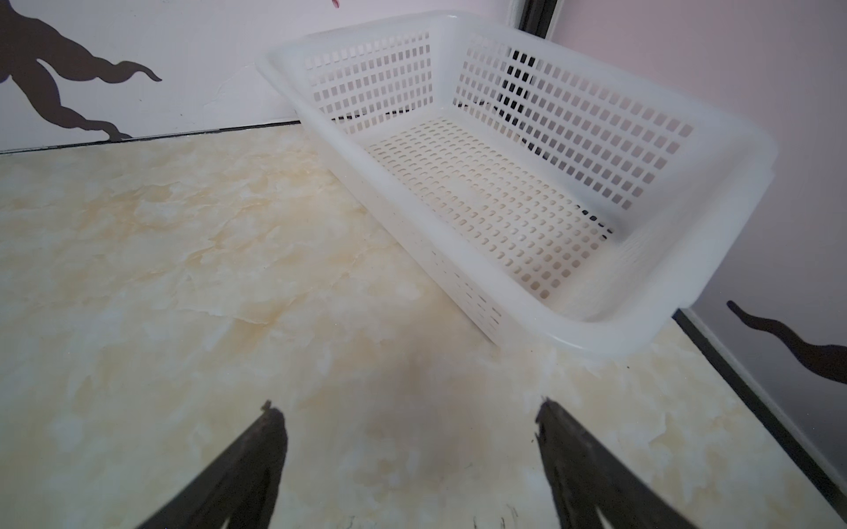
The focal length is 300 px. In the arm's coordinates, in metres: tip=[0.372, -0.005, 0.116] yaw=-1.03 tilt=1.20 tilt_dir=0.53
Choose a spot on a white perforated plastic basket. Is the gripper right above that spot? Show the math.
White perforated plastic basket: pixel (566, 190)
Spot straight below the gripper: (406, 474)
Gap right in the picture ≈ 0.175 m
Gap up in the picture ≈ 0.238 m
Picture right, in the arm's axes = (cos(yaw), sin(yaw)) = (cos(-1.03), sin(-1.03)) = (0.515, -0.857)
Picture up, in the arm's axes = (-sin(yaw), cos(yaw)) = (0.857, 0.515)
Move = gap right × picture right + gap up × picture up = 0.175 × (0.515, -0.857) + 0.238 × (0.857, 0.515) = (0.294, -0.027) m
Goal = tip + move = (0.372, -0.005) + (0.294, -0.027) = (0.666, -0.032) m
Length of the move = √(0.294² + (-0.027)²) = 0.295 m
Lined up (within 0.02 m)? 0.295 ≥ 0.02, so no
